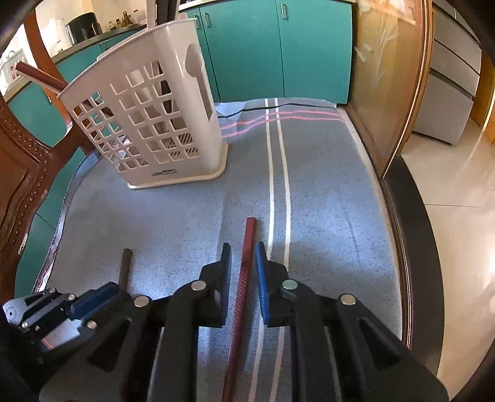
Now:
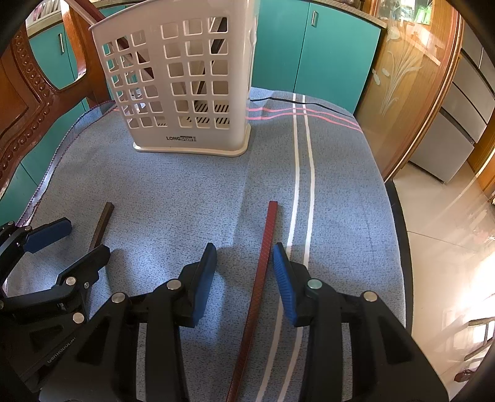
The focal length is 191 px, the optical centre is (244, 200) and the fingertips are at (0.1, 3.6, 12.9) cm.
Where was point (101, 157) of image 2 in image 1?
[102, 200]
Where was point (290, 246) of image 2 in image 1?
[269, 259]
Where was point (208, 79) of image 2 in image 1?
[165, 119]
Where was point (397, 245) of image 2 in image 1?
[388, 238]
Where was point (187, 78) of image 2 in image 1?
[149, 122]
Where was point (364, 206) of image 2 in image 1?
[344, 204]
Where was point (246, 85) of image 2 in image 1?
[203, 113]
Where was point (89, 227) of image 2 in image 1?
[102, 264]
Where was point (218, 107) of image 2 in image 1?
[184, 140]
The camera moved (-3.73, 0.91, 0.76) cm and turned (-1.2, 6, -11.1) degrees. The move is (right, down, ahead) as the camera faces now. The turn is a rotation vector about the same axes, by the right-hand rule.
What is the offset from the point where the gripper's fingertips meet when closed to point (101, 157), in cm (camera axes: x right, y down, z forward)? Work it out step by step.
Same point in image 1: (102, 200)
Lens distortion: too large to triangulate
Estimated depth: about 17.7 cm
Right of the camera: about -17.2 cm
Down from the camera: about -5.2 cm
Offset = (right, down, depth) - fingertips = (-17.2, -5.2, 17.7) - (0.1, 3.6, 12.9) = (-17.3, -8.8, 4.8) cm
Between the fingers? no
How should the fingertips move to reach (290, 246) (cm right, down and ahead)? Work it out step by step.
Same point in image 1: (269, 259)
Lens distortion: small
Corrected for the turn = (269, 259) rotated by (1.2, -6, 11.1) degrees = (238, 256)
Disparity in x = 238 - 290 = -52 px
Pixels from centre = 238 - 244 = -6 px
Depth = (focal length * move right - pixels from centre * move ahead) / disparity = (191 * (-3.73) - (-6) * 0.76) / (-52) = (-712.43 - (-4.56)) / (-52) = -707.87 / (-52) = 13.6 cm
Right of the camera: about 3.4 cm
Down from the camera: about 3.4 cm
Offset = (right, down, depth) - fingertips = (3.4, 3.4, 13.6) - (0.1, 3.6, 12.9) = (3.3, -0.2, 0.7) cm
Between the fingers? maybe
